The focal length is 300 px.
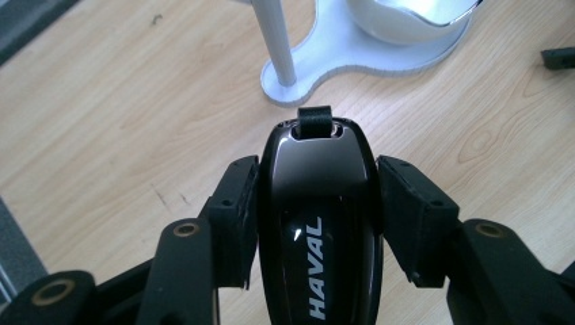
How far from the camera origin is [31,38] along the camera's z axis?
1.244 feet

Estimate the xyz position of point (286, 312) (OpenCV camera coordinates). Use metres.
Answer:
(0.000, 0.046, 0.090)

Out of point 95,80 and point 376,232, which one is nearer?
point 376,232

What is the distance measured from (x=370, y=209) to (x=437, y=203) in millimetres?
21

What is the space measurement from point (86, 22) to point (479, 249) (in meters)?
0.476

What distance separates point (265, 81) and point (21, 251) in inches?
13.19

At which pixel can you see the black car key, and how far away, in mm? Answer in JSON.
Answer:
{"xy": [319, 224], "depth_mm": 88}

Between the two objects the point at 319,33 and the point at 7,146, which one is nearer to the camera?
the point at 319,33

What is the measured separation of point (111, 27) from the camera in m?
0.368

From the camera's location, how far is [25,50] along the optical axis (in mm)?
377

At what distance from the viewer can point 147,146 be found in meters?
0.336

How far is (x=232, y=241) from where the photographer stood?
7.3cm

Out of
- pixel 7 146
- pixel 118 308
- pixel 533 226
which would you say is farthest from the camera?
pixel 7 146

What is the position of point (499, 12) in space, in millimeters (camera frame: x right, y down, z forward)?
(231, -163, 318)

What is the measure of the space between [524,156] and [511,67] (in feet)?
0.314

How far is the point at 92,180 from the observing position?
33.6 cm

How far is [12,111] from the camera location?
36.3 cm

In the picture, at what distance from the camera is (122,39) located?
1.193 feet
